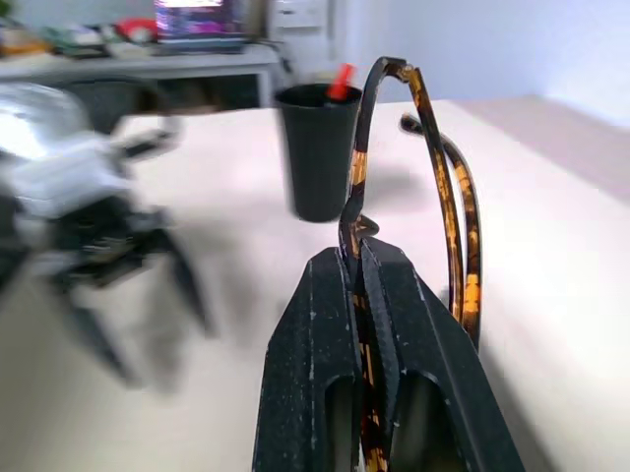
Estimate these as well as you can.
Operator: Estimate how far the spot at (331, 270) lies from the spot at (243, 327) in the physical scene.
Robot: 21.2 centimeters.
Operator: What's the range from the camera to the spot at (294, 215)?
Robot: 40.0 centimeters.
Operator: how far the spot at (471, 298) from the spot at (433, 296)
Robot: 2.9 centimeters.
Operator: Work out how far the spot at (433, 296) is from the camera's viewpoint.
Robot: 7.1 centimeters.
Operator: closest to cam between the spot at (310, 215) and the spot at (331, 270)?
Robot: The spot at (331, 270).
